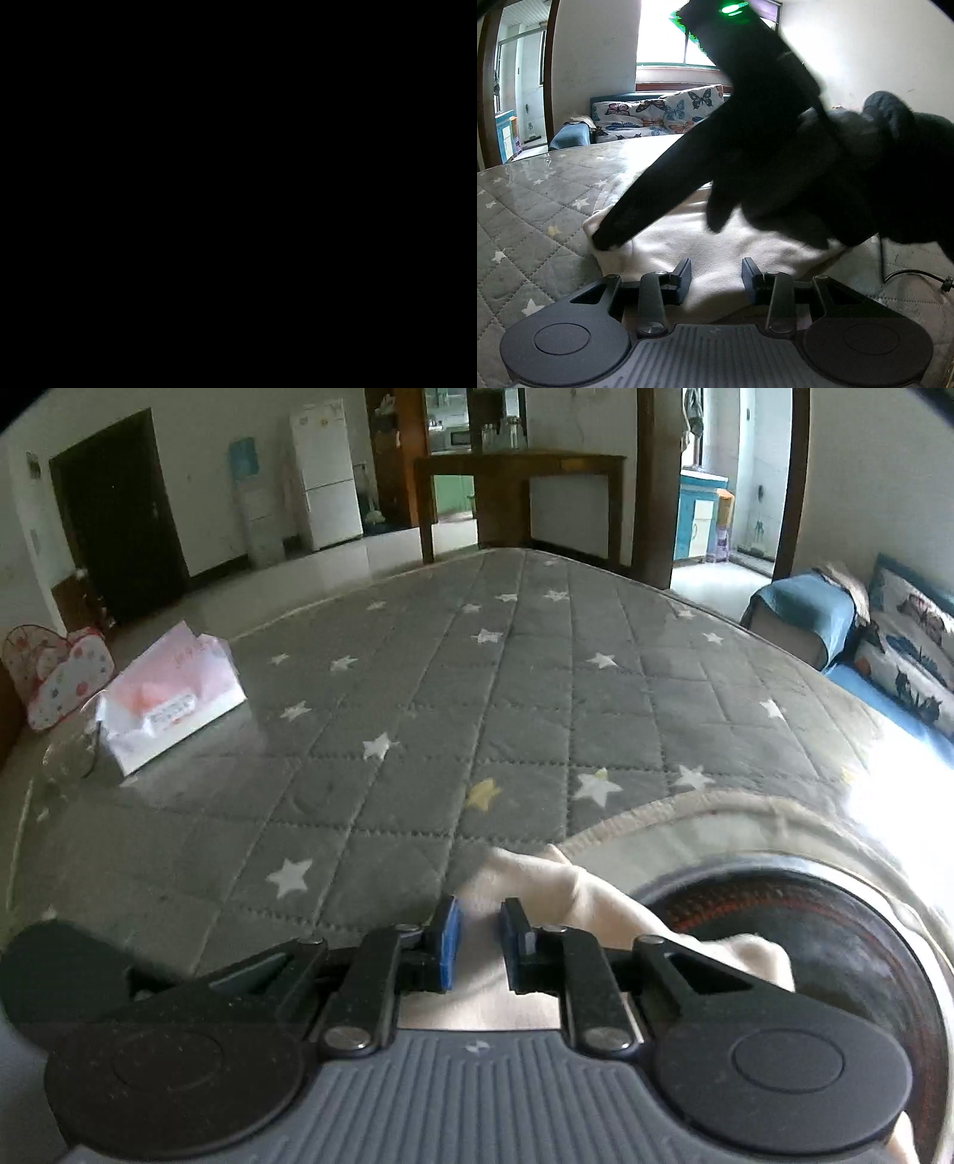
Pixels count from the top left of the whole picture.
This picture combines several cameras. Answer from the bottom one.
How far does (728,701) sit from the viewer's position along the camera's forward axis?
284 millimetres

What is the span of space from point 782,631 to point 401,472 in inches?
151.84

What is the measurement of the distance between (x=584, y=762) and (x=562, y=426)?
2574 mm

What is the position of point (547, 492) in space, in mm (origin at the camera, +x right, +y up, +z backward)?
(416, 1789, -2090)

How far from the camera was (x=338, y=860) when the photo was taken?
212 mm

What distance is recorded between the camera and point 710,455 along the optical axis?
8.205ft

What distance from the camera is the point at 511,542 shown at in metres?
2.404

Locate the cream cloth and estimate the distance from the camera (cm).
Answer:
[537, 883], 16.9 cm

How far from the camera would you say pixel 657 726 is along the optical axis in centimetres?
26.8

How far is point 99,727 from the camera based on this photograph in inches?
9.64

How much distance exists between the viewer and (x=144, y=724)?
0.263 meters

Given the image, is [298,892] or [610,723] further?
[610,723]

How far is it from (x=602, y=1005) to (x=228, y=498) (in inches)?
179.22

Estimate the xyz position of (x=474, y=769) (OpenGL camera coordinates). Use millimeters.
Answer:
(-1, 19, -249)

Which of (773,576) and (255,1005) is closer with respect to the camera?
(255,1005)

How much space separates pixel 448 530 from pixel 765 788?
3763 mm

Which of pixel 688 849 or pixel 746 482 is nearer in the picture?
pixel 688 849

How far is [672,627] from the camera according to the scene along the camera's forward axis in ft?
1.206
